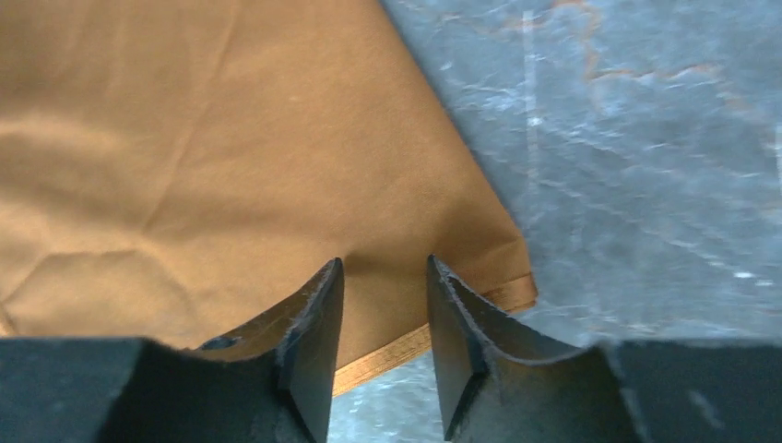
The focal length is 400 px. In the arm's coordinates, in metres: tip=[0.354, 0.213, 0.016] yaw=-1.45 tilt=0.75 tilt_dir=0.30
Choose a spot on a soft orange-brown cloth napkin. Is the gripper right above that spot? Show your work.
Soft orange-brown cloth napkin: at (231, 147)
Where the gripper would land: (386, 264)
Error right in the image ≈ -0.062 m
Error up in the image ≈ 0.046 m
Image right, in the arm's axes = (cos(yaw), sin(yaw)) = (cos(-1.45), sin(-1.45)) = (0.121, -0.993)
Image up, in the arm's axes = (-sin(yaw), cos(yaw)) = (0.993, 0.121)
Move = error right · image right + error up · image up = -0.062 · (0.121, -0.993) + 0.046 · (0.993, 0.121) = (0.038, 0.067) m
New position = tip + move = (0.354, 0.213) + (0.038, 0.067) = (0.392, 0.280) m
Distance to move = √(0.038² + 0.067²) = 0.077 m
Lined up (within 0.02 m)? 0.077 ≥ 0.02, so no
